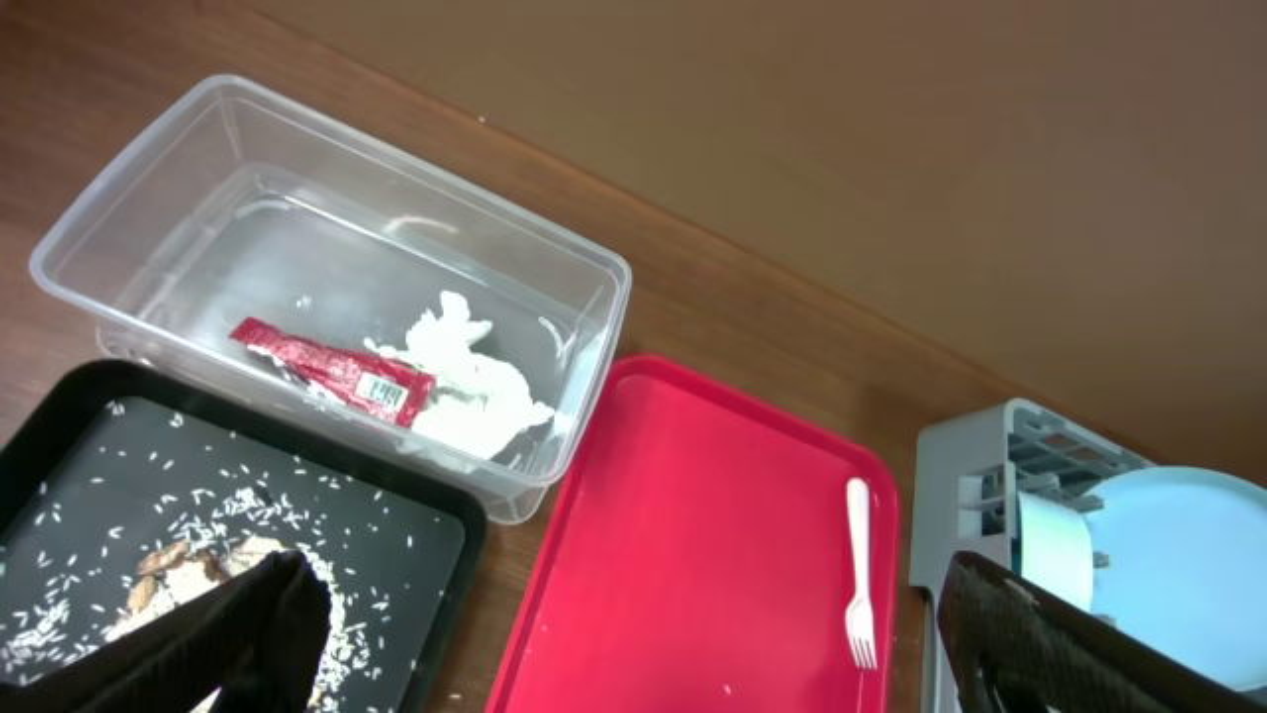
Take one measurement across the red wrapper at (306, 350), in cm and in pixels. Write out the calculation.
Actual size: about 13.6 cm
Edges: (243, 321), (423, 405)
Size in the image = sqrt((423 - 243)^2 + (405 - 321)^2) = 199 px
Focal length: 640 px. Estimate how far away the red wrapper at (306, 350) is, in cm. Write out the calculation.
Depth = focal length * actual size / size in the image = 640 * 13.6 / 199 = 43.7 cm
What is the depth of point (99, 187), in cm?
37.1
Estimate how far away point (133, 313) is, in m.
0.44
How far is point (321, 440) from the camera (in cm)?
43.0
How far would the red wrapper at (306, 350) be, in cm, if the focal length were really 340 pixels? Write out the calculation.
Depth = focal length * actual size / size in the image = 340 * 13.6 / 199 = 23.2 cm
